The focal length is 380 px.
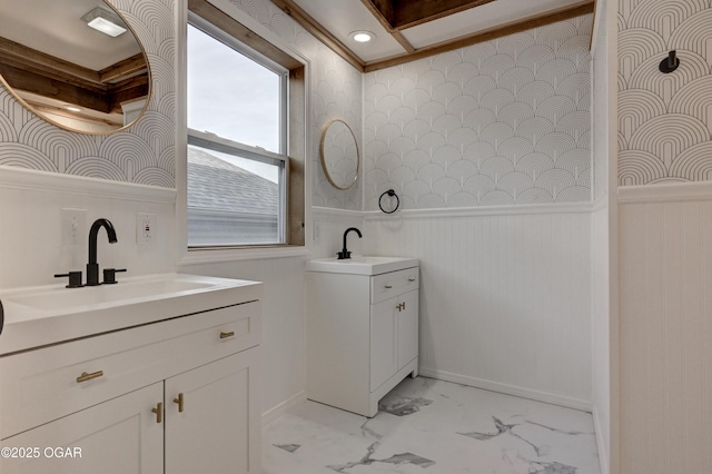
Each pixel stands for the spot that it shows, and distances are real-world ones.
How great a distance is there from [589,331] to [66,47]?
290 cm

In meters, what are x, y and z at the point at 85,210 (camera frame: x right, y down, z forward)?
(-0.97, -0.09, 1.35)

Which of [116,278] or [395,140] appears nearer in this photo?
[116,278]

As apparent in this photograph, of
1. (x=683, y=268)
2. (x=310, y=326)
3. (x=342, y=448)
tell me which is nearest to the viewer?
(x=683, y=268)

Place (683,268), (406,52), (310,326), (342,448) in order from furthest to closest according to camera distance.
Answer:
(406,52) → (310,326) → (342,448) → (683,268)

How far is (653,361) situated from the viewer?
1386mm

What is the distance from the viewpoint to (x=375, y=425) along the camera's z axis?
6.79ft

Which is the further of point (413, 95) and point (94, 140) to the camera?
point (413, 95)

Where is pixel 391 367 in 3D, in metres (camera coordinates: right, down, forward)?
(0.22, 0.82, 2.38)

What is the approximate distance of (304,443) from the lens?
6.23ft

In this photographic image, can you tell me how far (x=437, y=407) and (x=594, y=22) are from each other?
7.66 ft

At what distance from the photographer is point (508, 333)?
2.53 m

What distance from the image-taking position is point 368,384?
216cm

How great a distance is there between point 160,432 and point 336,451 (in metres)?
1.00

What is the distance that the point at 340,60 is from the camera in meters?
2.80

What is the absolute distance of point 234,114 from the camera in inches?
84.1

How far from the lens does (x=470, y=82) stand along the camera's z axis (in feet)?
8.63

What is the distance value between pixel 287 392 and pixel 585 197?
2.15 meters

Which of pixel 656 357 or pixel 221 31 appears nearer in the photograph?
pixel 656 357

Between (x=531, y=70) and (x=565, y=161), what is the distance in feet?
2.09

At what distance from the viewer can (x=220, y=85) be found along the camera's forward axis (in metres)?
2.07

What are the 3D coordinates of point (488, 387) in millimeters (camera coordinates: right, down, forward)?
(907, 1028, 2574)

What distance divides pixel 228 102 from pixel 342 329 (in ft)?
4.78
